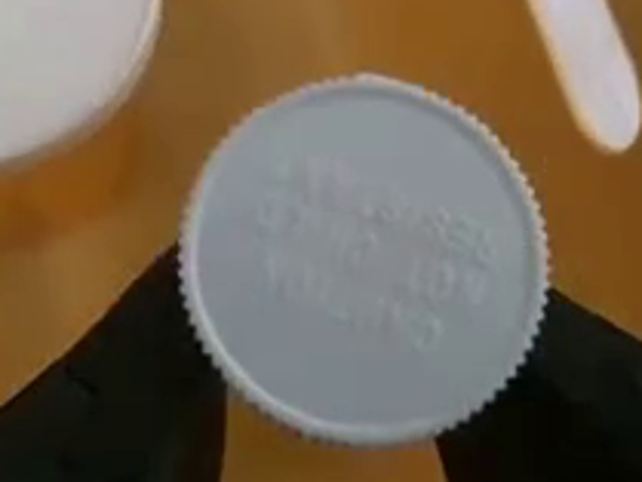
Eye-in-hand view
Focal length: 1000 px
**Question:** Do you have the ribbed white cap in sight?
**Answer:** Yes

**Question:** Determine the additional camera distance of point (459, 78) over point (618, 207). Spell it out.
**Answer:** Three centimetres

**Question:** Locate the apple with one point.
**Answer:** No apple in view

